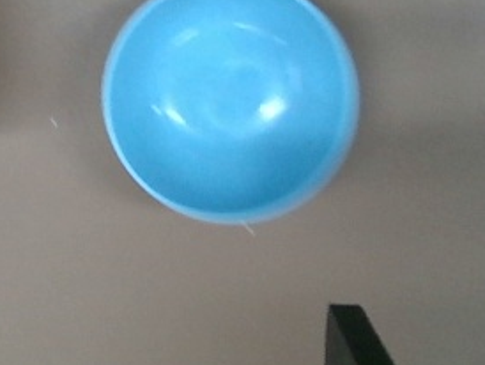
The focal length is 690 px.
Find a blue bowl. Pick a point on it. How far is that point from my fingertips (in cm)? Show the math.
Where the fingertips would meet: pixel (123, 345), depth ≈ 16.4 cm
Blue bowl: pixel (229, 82), depth ≈ 40.4 cm
Ahead = object depth − fingertip depth = 40.4 − 16.4 = 24.0 cm
Right of the fingertips ≈ 4.7 cm
Down from the fingertips ≈ -6.4 cm
Distance = √(ahead² + right² + down²) = √(24.0² + 4.7² + (-6.4)²) = 25.3 cm
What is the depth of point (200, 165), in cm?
40.5
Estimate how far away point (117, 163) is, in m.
0.43
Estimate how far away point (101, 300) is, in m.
0.44
